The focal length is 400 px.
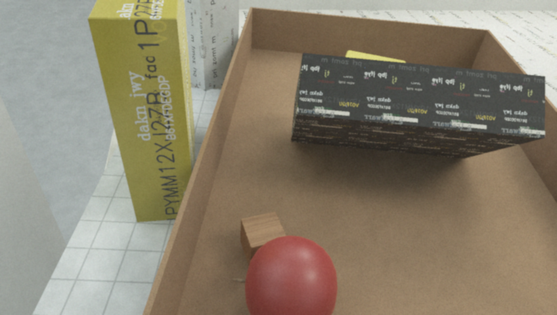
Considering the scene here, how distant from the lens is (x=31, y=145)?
5.746ft

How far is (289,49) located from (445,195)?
38.4 cm

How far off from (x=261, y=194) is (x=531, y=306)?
27.1 cm

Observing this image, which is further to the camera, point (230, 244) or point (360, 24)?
point (360, 24)

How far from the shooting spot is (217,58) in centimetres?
57.7

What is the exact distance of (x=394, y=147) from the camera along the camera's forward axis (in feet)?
1.571

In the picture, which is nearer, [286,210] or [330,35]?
[286,210]

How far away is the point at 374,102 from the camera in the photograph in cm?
35.8

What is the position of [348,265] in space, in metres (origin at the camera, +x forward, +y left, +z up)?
(0.370, -0.065, -0.101)

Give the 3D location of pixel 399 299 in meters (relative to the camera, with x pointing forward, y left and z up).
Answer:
(0.347, -0.105, -0.124)

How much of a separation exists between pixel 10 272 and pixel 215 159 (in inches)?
29.65

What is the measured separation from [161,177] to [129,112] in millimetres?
73

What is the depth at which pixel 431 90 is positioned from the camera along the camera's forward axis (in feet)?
1.181

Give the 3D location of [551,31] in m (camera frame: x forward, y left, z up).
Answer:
(0.893, -0.614, 0.285)

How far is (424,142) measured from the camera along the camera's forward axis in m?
0.429

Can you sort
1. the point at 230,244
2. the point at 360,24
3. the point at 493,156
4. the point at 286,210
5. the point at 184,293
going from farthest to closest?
the point at 360,24 → the point at 493,156 → the point at 286,210 → the point at 230,244 → the point at 184,293

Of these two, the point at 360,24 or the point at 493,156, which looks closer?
the point at 493,156

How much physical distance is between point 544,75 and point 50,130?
6.246ft

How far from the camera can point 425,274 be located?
36.8 centimetres

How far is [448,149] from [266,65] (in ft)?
1.086

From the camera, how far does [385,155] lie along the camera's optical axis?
0.499m

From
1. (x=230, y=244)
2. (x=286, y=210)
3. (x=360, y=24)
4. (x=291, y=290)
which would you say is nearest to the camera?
(x=291, y=290)

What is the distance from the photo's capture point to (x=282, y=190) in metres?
0.439
